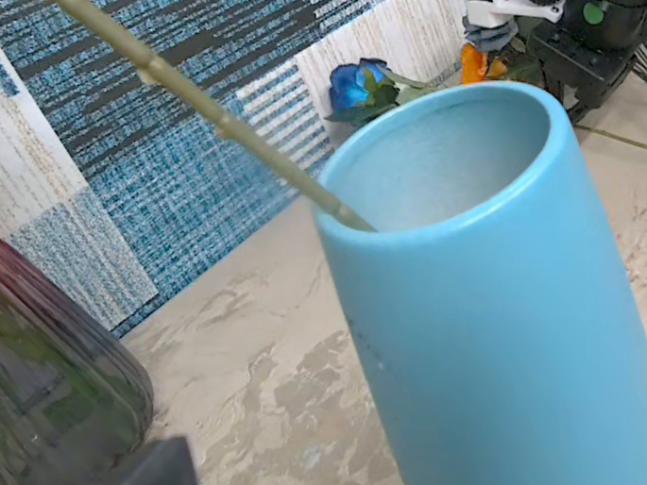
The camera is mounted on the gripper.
### Work out how far the blue vase at 504,298 is from the camera's viewpoint. [centimeters] A rough figure will do.
14

### How much more distant than the spot at 499,475 is the spot at 206,192 (centimeters)? A rough figure will do.
48

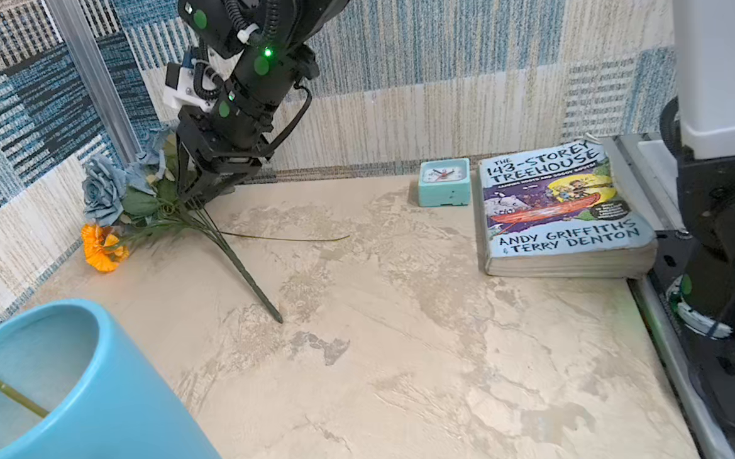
### Work out how far the spot at 90,285 is from the camera's viewpoint. [centimeters] A rough figure will do.
51

### How much more distant than the spot at 257,322 is the spot at 317,160 (centimeters)? A rough figure will do.
29

